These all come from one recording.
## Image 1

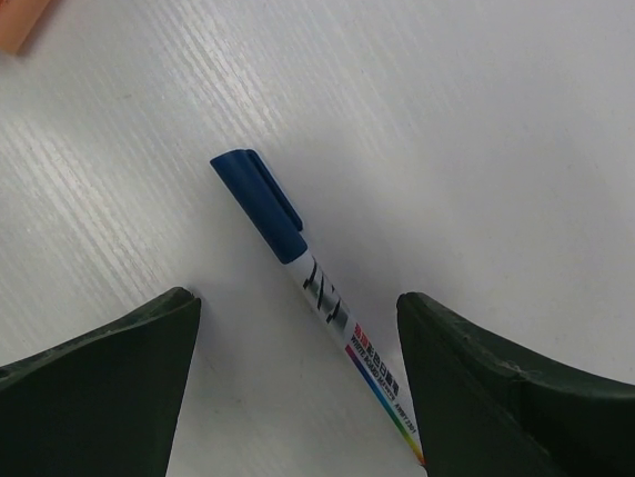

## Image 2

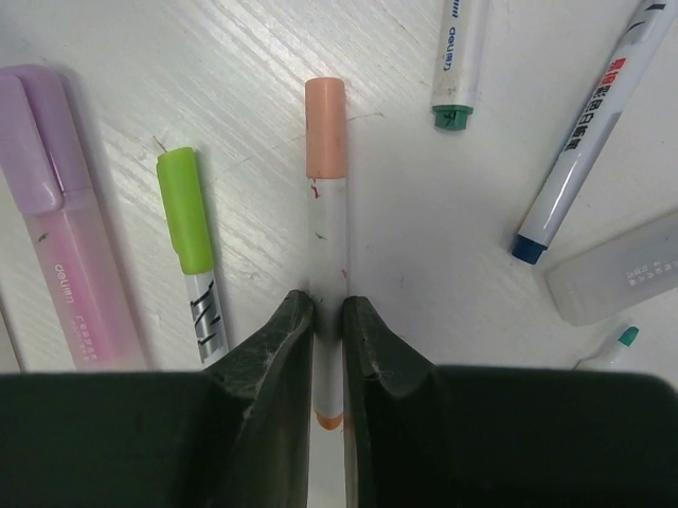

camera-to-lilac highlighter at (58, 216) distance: 131 mm
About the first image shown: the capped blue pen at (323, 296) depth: 149 mm
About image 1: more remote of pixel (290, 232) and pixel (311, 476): pixel (311, 476)
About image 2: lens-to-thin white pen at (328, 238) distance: 134 mm
